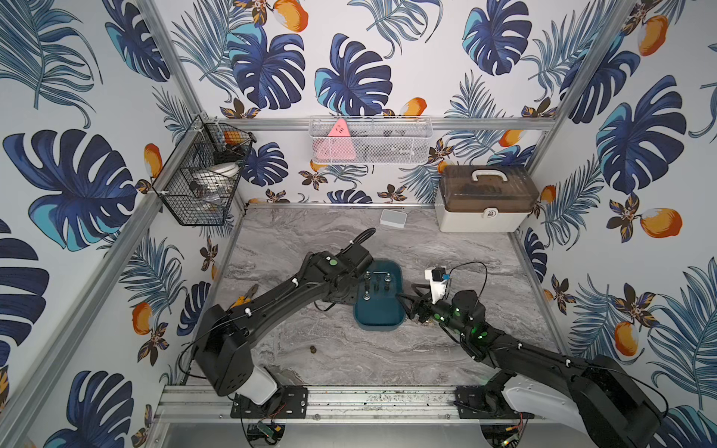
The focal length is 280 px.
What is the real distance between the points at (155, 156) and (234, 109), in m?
0.303
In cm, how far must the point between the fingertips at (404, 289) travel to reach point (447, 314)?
14.8
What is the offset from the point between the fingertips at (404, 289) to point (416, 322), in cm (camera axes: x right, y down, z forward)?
5.5, 12.6, 9.5
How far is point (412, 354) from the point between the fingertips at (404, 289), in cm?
20.7
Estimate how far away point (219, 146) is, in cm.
100.9
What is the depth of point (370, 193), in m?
1.242
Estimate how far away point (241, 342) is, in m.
0.416
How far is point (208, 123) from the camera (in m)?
0.934
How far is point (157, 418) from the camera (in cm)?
74.2
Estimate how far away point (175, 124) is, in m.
0.840
